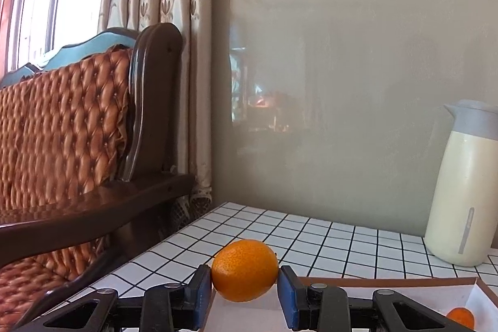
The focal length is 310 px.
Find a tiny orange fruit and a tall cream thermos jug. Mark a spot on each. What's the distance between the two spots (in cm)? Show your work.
Tiny orange fruit: pixel (244, 267), depth ≈ 14.1 cm
Tall cream thermos jug: pixel (468, 198), depth ≈ 38.7 cm
Offset across the image ≈ 35.2 cm
Depth offset = 38.7 − 14.1 = 24.6 cm
Straight-line distance = √(offset across the image² + depth offset²) = √(35.2² + 24.6²) = 42.9 cm
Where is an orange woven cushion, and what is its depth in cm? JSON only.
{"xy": [18, 284], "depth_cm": 54.0}
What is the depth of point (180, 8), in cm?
58.5
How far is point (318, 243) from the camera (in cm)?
50.6
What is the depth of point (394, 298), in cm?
8.8
